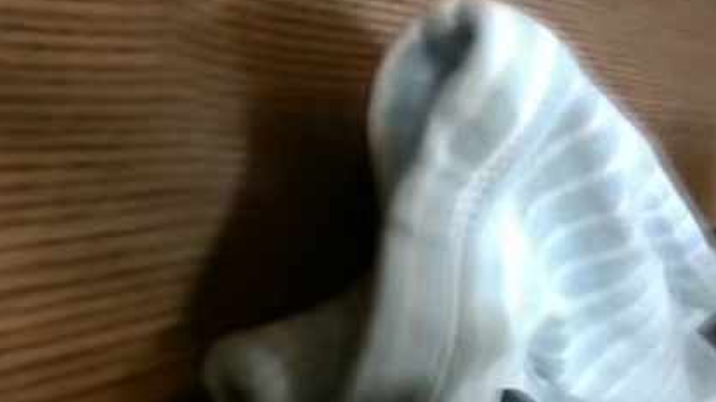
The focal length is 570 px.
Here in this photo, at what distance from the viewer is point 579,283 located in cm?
14.8

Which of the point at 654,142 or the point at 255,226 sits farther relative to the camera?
the point at 654,142

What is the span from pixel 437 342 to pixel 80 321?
0.055 metres

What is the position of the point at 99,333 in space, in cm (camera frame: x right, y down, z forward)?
(-3.9, 2.0, 8.4)

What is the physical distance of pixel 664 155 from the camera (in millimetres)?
199

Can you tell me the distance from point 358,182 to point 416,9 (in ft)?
0.123

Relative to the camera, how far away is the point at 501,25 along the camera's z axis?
102 mm

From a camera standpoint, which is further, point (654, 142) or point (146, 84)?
point (654, 142)

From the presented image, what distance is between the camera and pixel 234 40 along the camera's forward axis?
9.2cm

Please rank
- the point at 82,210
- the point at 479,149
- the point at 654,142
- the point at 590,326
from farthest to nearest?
the point at 654,142 > the point at 590,326 > the point at 479,149 > the point at 82,210

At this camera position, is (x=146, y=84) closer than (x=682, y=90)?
Yes

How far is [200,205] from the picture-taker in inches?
3.62

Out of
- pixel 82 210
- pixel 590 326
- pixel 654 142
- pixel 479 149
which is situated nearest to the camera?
pixel 82 210

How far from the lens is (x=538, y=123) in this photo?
113mm

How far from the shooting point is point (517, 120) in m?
0.107

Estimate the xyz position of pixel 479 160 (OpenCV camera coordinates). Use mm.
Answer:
(22, -7, 104)

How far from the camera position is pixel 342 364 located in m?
0.095

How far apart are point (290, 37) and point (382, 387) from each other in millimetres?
61

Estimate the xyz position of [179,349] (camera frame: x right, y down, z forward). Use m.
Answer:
(-0.030, 0.025, 0.093)

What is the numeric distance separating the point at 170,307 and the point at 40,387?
21mm

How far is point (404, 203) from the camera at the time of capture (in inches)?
3.80

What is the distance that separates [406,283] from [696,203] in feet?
0.601

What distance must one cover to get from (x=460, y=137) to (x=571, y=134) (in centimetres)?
3.6
